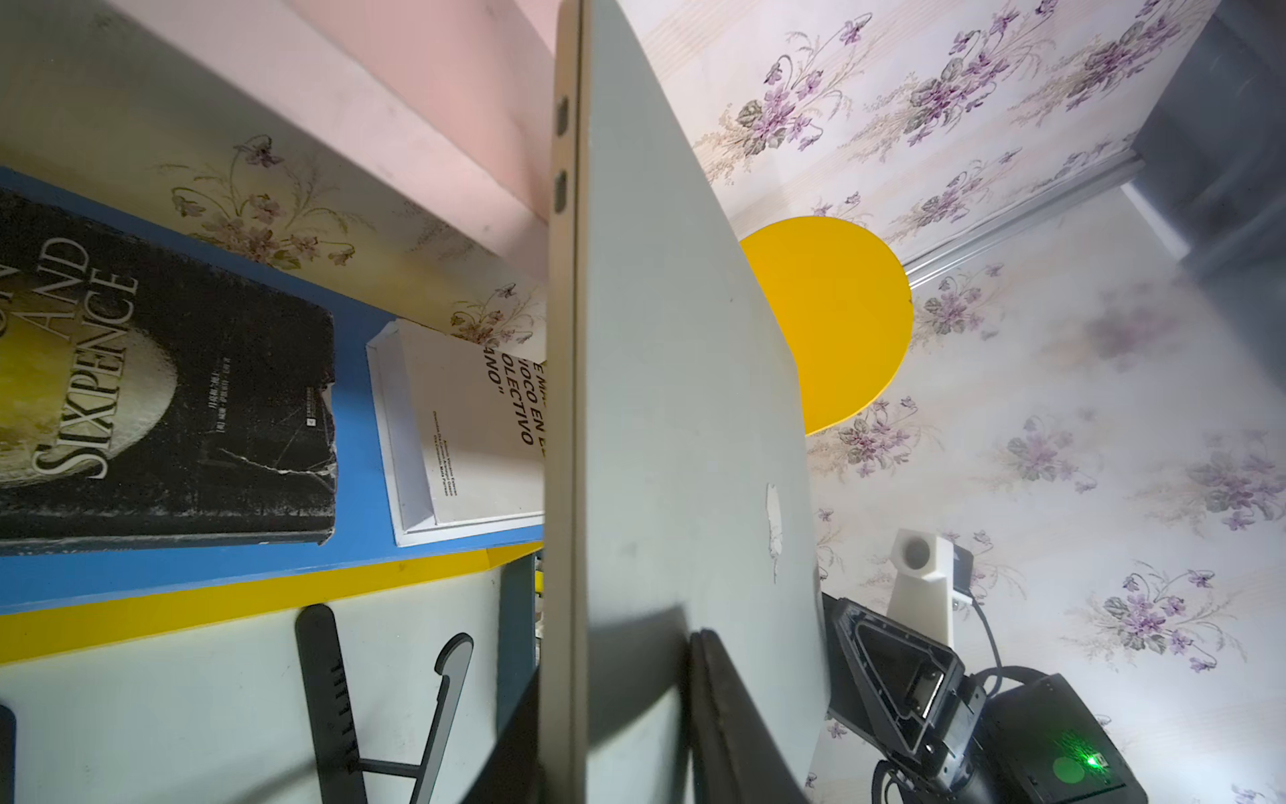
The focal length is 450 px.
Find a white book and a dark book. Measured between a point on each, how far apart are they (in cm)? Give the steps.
White book: pixel (457, 394), depth ≈ 37.1 cm
Dark book: pixel (167, 366), depth ≈ 23.2 cm
Gap in the image plane ≈ 9.6 cm
Depth gap = 37.1 - 23.2 = 13.9 cm
Distance = √(gap in the image plane² + depth gap²) = √(9.6² + 13.9²) = 16.9 cm
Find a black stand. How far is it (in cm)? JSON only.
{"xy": [341, 763], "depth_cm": 35.6}
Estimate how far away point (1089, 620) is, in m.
0.61
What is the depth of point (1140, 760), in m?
0.57
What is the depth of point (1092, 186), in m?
0.67
